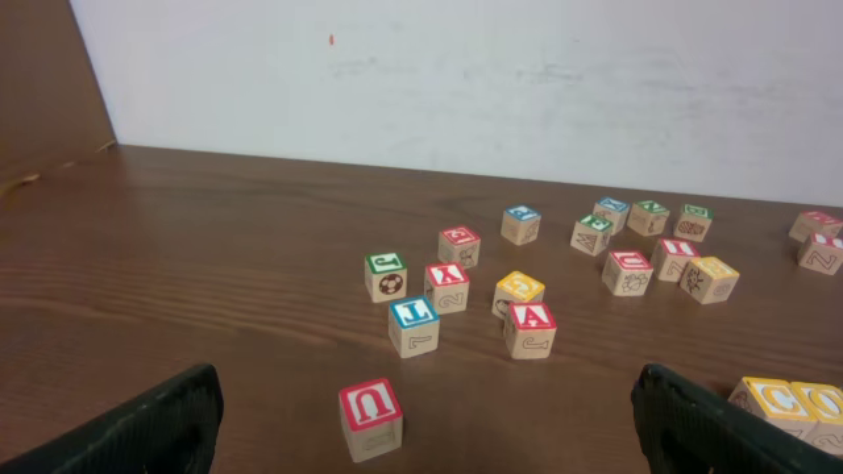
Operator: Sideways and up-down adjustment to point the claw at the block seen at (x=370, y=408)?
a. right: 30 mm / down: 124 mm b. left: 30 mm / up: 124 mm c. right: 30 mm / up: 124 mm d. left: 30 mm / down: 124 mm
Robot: d
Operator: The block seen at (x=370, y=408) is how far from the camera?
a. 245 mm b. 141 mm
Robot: a
